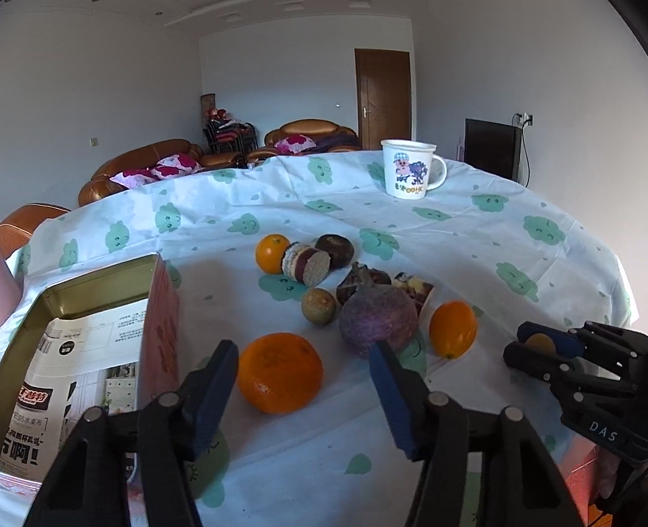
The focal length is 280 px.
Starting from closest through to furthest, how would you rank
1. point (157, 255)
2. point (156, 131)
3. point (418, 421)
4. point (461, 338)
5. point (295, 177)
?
point (418, 421) < point (461, 338) < point (157, 255) < point (295, 177) < point (156, 131)

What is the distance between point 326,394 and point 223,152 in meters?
4.283

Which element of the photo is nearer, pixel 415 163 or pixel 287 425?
pixel 287 425

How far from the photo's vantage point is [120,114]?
6.984ft

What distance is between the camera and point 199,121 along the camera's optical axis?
376.3 cm

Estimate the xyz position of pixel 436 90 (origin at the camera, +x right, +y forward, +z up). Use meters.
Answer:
(1.528, 2.878, 2.291)

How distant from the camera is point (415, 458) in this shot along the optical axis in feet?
0.191

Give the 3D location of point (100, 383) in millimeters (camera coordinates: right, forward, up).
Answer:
(-161, 135, -86)

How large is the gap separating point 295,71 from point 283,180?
14.103ft

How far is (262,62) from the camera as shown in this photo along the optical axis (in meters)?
3.504

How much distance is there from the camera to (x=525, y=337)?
0.162 m

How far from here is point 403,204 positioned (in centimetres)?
43.5

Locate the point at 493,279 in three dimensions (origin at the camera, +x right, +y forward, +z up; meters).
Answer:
(0.175, 0.243, -0.014)

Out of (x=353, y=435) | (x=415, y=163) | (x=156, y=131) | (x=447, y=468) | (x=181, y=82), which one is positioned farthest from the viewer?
(x=181, y=82)

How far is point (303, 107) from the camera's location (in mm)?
3873

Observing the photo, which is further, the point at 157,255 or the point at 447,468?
the point at 157,255

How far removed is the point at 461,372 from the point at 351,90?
4.544 meters

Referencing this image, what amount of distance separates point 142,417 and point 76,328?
8.95 inches

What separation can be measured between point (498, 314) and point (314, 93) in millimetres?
4503

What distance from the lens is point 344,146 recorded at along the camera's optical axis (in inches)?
136.38

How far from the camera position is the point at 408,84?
356.8cm

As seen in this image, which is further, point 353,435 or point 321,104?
point 321,104

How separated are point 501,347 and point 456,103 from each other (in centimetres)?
322.7
